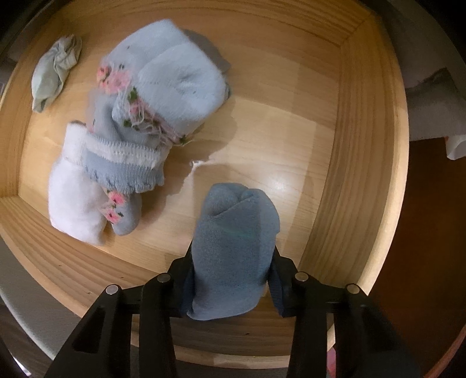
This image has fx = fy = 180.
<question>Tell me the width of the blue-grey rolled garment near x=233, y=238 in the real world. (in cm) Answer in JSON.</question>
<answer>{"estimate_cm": 4.4}</answer>
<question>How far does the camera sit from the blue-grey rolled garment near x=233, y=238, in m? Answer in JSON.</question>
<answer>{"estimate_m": 0.087}</answer>
